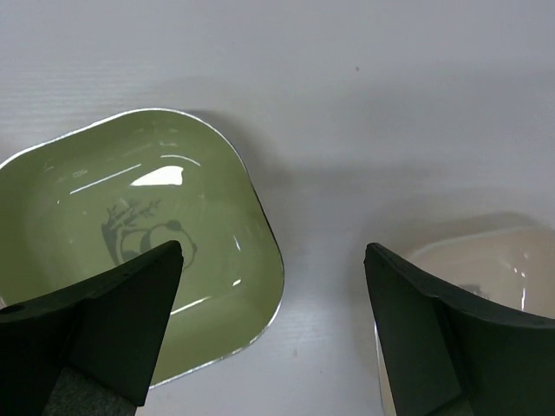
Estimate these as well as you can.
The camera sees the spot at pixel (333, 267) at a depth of nine inches.
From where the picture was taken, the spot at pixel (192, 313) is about nine inches away.
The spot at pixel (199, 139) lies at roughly eight inches from the camera.
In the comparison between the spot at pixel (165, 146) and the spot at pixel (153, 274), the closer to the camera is the spot at pixel (153, 274).
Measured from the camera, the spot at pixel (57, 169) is eight inches away.
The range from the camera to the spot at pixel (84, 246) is eight inches.
